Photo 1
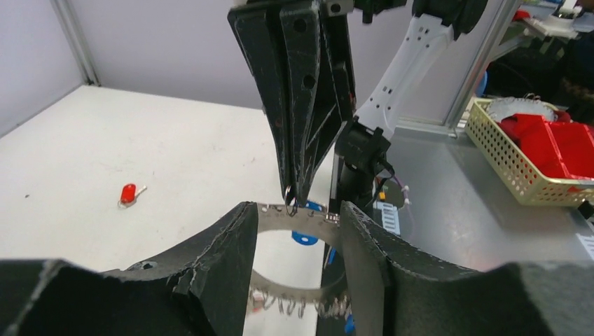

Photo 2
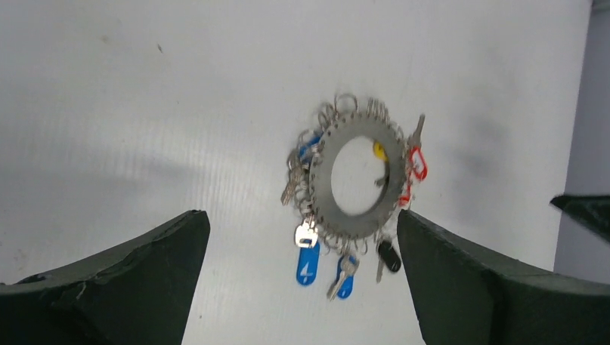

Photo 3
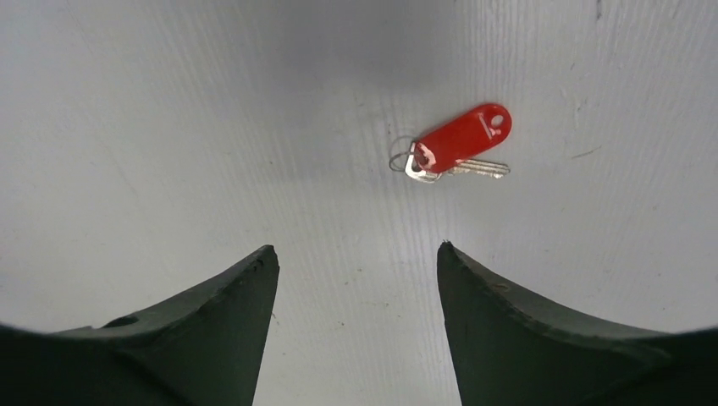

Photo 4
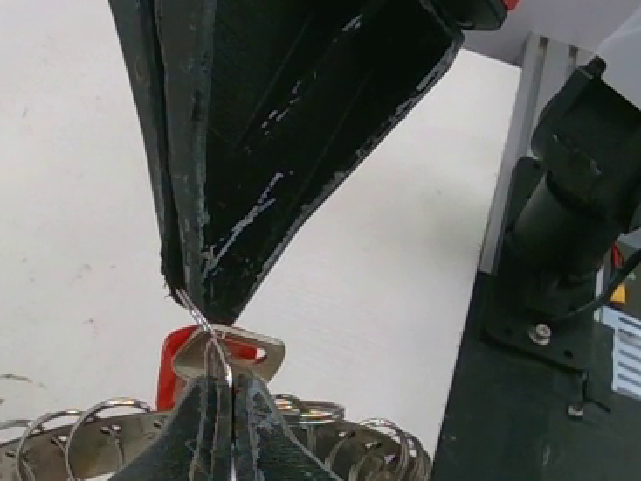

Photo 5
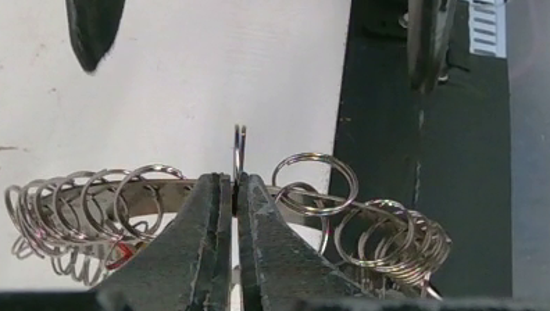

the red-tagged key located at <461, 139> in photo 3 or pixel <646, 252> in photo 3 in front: the red-tagged key located at <461, 139> in photo 3
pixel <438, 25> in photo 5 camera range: 5.1 inches
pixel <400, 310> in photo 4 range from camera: 19.8 inches
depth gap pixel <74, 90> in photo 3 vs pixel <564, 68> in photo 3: 1.0 inches
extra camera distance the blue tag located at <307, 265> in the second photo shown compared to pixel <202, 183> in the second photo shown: 2.1 inches
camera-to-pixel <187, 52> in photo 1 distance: 30.8 inches
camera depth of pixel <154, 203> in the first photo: 20.8 inches
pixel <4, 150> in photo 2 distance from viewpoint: 7.9 inches
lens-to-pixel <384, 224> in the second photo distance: 14.8 inches
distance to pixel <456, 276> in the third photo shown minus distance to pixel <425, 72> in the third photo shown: -1.7 inches
